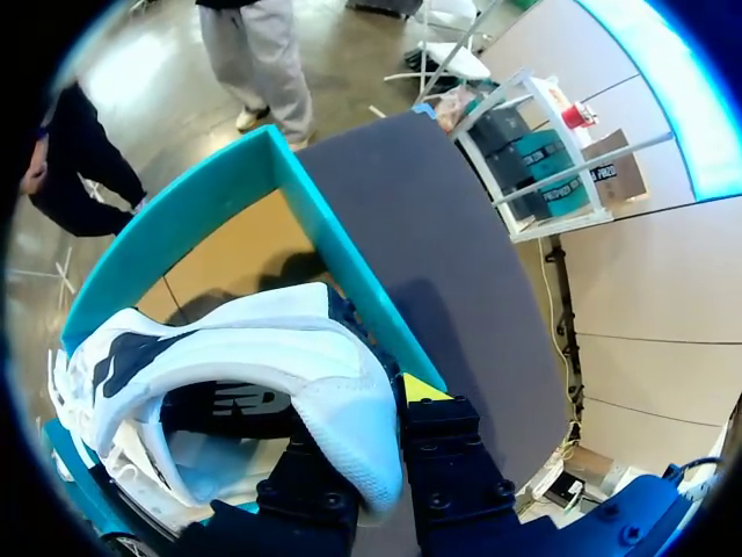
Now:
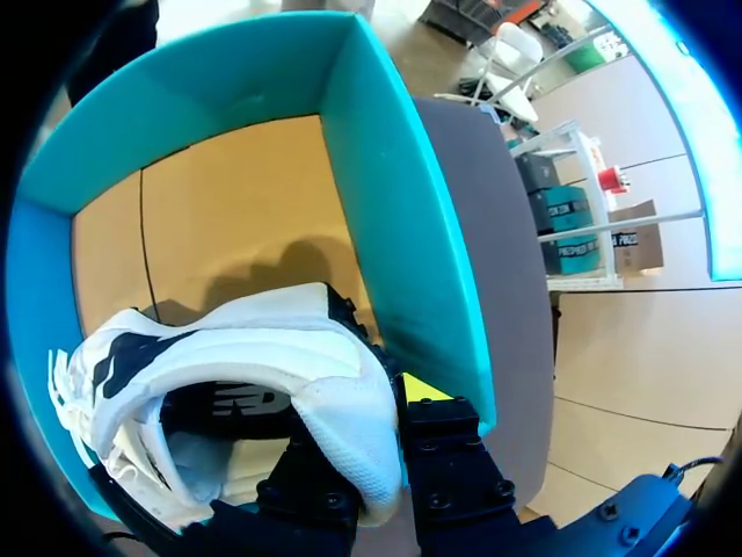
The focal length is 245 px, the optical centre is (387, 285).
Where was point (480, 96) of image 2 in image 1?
[427, 69]
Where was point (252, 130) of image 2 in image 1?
[234, 220]
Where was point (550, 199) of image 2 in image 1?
[521, 149]
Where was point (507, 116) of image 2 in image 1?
[459, 80]
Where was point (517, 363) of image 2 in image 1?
[501, 327]
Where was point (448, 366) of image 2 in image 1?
[409, 357]
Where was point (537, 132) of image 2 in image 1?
[496, 84]
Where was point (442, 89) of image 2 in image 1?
[390, 71]
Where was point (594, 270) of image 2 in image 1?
[582, 207]
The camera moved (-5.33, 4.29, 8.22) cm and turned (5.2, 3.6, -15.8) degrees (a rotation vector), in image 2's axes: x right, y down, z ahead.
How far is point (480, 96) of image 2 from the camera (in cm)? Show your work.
Match in image 1: (427, 69)
Lens distortion: too large to triangulate
Depth by eye ≈ 112.5 cm
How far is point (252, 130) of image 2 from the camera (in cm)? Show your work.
Match in image 1: (234, 220)
Lens distortion: too large to triangulate
Depth by eye ≈ 18.4 cm
